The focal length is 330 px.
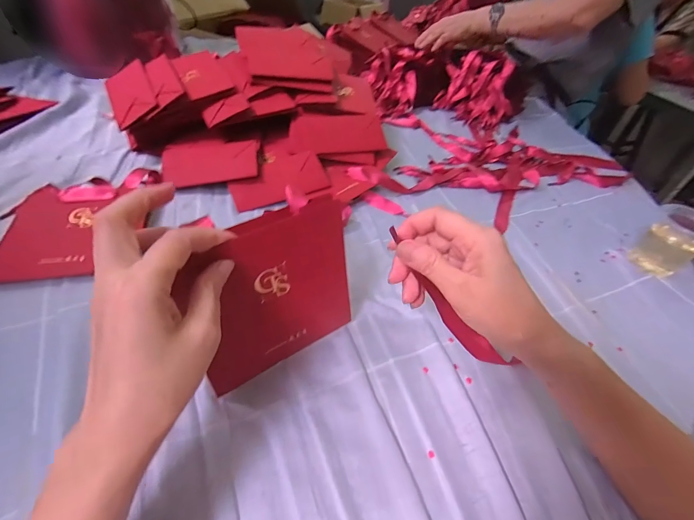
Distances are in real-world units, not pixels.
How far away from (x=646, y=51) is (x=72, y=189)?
5.066 feet

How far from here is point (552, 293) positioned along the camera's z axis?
395 millimetres

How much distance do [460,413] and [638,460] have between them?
0.12 metres

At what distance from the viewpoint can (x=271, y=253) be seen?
0.806 ft

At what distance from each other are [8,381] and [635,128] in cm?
296.7

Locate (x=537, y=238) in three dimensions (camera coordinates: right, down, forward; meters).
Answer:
(0.275, -0.032, 0.473)

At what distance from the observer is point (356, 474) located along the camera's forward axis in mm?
247

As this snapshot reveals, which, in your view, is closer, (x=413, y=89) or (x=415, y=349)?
(x=415, y=349)

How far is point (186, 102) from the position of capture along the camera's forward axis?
49.5 cm

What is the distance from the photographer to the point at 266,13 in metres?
1.74

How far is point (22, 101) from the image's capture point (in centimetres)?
59.6

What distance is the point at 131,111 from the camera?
48.4 cm

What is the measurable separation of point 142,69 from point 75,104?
213mm

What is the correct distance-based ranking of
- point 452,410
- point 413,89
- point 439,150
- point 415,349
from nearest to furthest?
point 452,410 → point 415,349 → point 439,150 → point 413,89

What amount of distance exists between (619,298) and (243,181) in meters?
0.51

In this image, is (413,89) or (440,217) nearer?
(440,217)

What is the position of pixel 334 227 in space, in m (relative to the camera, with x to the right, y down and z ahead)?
(-0.011, -0.027, 0.271)

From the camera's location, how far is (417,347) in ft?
1.08

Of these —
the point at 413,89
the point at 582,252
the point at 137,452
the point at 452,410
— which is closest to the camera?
the point at 137,452

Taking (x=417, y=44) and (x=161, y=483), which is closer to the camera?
(x=161, y=483)

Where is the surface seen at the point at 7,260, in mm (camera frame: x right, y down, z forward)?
(-362, 0, 349)

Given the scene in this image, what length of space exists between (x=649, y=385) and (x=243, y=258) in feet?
1.33

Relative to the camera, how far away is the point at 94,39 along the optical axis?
27.71 inches
